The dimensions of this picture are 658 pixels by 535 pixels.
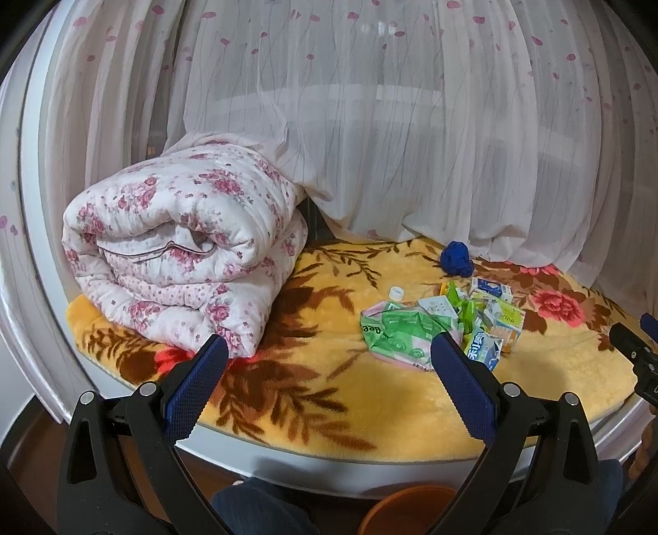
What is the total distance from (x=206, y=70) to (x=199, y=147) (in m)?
0.345

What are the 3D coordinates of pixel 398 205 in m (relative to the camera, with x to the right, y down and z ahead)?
(0.195, -0.178, 0.697)

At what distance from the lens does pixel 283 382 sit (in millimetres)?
315

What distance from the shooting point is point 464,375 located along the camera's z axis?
7.8cm

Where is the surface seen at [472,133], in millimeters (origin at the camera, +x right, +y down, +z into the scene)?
(396, -371, 553)

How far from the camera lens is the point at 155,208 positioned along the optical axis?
290mm

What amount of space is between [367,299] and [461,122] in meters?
0.547

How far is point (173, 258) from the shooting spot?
0.355 m

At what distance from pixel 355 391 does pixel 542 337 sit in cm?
44.3

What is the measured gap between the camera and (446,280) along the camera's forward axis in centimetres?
61.0

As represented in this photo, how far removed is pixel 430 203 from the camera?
700 mm

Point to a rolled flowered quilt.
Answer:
(185, 251)

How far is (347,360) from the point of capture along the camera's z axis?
36.2cm

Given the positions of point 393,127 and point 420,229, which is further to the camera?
point 420,229

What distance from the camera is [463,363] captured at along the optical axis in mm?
81

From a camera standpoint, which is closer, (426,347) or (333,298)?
(426,347)

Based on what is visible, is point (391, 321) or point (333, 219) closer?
point (391, 321)

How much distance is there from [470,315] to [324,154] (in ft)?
1.652
